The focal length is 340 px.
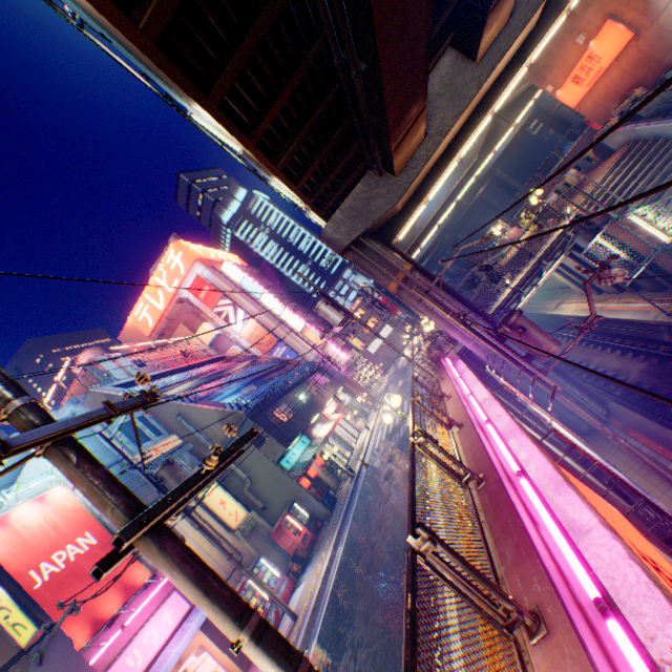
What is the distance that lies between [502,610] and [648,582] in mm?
1456

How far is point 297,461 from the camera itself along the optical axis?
2067cm

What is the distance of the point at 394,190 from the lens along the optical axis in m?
15.3

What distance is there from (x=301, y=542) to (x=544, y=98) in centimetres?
5854

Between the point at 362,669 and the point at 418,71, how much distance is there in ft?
50.4

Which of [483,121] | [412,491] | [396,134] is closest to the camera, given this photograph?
[412,491]

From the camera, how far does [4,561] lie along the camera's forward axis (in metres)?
10.2

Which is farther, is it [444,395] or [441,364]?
[441,364]

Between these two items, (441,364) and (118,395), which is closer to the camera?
(441,364)

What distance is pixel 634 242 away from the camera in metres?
15.7

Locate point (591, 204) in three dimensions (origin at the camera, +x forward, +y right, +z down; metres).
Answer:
(16.86, 12.83, -6.61)

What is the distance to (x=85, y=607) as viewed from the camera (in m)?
10.5

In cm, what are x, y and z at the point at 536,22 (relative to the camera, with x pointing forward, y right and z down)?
(1475, 878, -1376)

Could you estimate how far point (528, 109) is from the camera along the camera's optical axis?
4494 cm

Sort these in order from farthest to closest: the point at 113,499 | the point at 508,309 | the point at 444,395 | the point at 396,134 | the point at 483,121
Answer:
the point at 508,309 → the point at 483,121 → the point at 396,134 → the point at 444,395 → the point at 113,499

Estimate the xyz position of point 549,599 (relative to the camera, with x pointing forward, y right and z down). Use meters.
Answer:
(3.05, 1.94, 2.39)

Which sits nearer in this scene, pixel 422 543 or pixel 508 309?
pixel 422 543

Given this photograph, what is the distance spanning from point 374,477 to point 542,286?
2763 cm

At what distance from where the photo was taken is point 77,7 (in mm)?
5285

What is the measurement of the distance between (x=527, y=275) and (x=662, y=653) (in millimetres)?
18642

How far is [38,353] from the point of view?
64375 millimetres

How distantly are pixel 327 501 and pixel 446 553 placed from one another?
59.2ft

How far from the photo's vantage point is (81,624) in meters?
10.1
